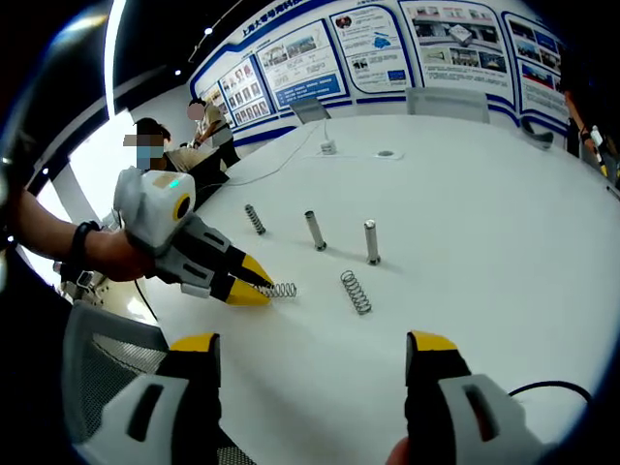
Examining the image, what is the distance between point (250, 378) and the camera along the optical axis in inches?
6.49

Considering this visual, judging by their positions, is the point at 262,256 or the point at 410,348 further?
the point at 262,256

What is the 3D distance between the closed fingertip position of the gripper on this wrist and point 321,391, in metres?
0.07

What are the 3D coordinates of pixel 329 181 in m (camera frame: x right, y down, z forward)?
(0.034, -0.124, 0.422)

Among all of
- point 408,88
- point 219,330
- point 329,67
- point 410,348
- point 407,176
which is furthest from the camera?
point 329,67

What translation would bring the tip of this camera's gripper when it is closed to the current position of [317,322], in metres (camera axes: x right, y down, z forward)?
(-0.001, 0.023, 0.073)

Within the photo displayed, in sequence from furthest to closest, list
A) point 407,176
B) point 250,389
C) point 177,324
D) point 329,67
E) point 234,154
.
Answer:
point 234,154
point 329,67
point 407,176
point 177,324
point 250,389

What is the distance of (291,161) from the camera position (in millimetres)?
605

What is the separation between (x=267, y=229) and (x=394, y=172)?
27.5cm

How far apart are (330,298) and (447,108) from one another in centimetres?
101.7

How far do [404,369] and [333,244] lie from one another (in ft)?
0.60

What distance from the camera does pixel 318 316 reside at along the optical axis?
204 millimetres

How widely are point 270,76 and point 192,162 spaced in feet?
7.41

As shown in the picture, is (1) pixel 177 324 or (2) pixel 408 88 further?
(2) pixel 408 88

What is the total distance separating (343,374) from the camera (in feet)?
0.49

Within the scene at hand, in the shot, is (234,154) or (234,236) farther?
(234,154)

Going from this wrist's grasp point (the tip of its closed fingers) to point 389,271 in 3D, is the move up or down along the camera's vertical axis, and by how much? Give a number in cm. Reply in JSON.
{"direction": "up", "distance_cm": 2.5}

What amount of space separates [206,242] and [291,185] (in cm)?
29.9

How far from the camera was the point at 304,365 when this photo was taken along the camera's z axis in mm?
166

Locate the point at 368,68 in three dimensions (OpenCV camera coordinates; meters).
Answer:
(0.557, -1.749, 1.475)

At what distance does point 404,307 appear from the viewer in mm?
181

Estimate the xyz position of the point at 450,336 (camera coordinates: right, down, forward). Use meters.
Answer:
(0.126, 0.089, 0.141)

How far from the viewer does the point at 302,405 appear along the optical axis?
0.445ft

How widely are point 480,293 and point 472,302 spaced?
0.053ft

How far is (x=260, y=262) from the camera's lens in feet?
0.96

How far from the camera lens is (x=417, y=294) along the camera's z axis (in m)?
0.19

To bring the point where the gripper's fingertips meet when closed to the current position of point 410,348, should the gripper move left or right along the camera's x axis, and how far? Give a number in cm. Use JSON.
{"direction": "right", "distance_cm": 4.9}
